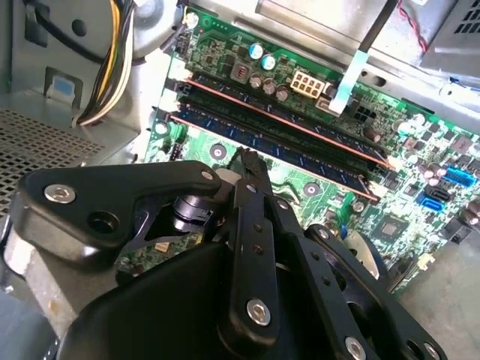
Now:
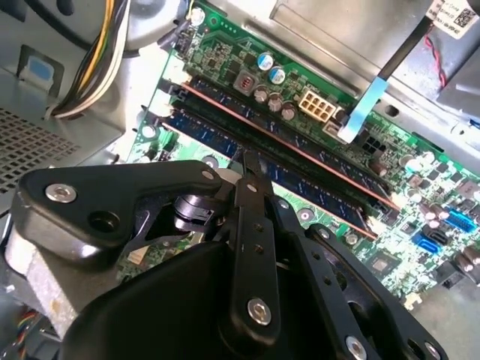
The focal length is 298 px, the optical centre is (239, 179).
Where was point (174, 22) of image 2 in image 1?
[172, 28]
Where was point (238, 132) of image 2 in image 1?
[239, 118]
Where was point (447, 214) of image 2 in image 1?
[444, 171]
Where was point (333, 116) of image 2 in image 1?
[323, 92]
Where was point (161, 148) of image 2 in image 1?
[173, 142]
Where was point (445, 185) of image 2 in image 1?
[439, 144]
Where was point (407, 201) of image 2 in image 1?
[405, 163]
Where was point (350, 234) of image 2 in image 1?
[356, 202]
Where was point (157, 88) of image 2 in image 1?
[164, 87]
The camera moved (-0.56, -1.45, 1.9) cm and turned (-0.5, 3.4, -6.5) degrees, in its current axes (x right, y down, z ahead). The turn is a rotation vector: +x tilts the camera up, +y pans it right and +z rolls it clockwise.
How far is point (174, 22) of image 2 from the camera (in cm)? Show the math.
Same point in image 1: (172, 28)
Lens distortion: small
Without the rotation = (172, 28) rotated by (0.5, -3.4, 6.5) degrees = (171, 15)
Disparity in y = 15 - 22 = -7 px, too small to triangulate
Depth by eye ≈ 16.7 cm
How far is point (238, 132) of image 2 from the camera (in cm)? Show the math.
Same point in image 1: (239, 118)
Lens distortion: small
Without the rotation = (239, 118) rotated by (0.5, -3.4, 6.5) degrees = (228, 115)
Disparity in y = 115 - 132 = -17 px
Pixels from centre = 115 - 179 = -64 px
Depth = (focal length * move down - pixels from centre * move ahead) / disparity = (298 * (-1.45) - (-64) * 1.9) / (-17) = (-432.1 - (-121.6)) / (-17) = -310.5 / (-17) = 18.3 cm
